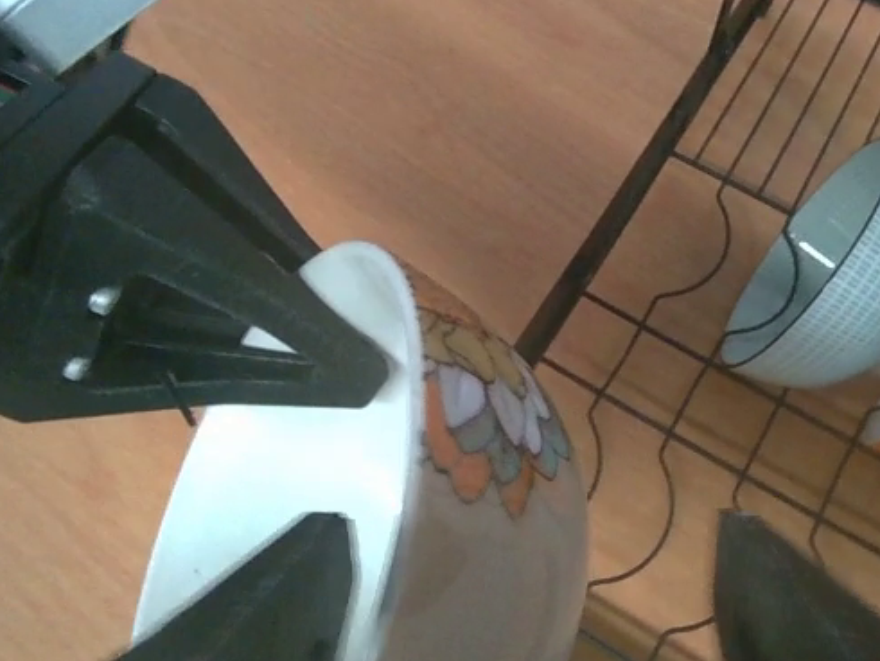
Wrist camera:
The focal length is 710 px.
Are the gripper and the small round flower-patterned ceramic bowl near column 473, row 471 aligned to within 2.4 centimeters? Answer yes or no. yes
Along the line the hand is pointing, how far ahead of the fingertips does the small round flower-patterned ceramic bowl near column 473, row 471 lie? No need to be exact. 1 centimeter
